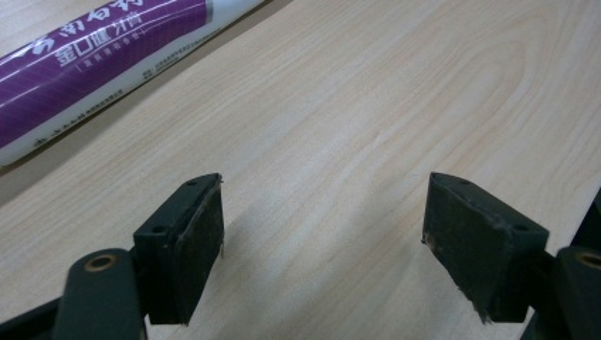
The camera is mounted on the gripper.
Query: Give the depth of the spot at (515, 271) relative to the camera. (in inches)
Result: 2.5 in
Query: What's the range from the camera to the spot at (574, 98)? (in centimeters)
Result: 15.2 cm
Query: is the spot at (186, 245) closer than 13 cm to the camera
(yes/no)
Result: yes
